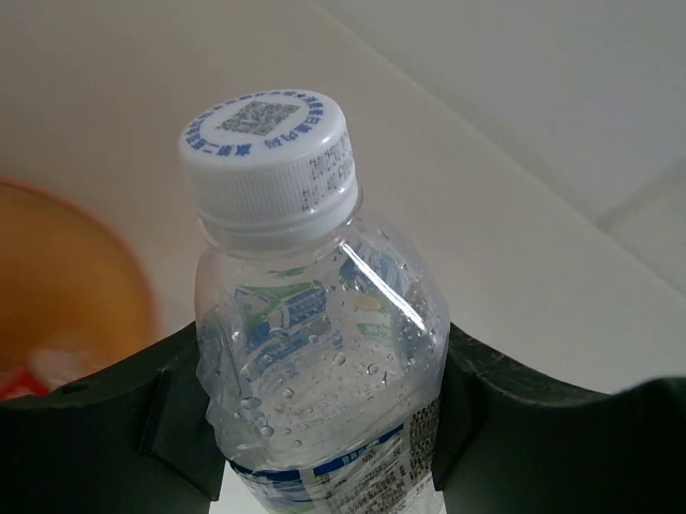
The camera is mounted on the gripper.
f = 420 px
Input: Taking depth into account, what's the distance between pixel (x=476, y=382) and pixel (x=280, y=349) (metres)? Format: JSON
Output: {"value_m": 0.039}
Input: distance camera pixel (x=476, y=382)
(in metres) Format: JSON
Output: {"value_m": 0.077}
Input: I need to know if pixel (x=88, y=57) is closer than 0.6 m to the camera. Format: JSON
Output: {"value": true}
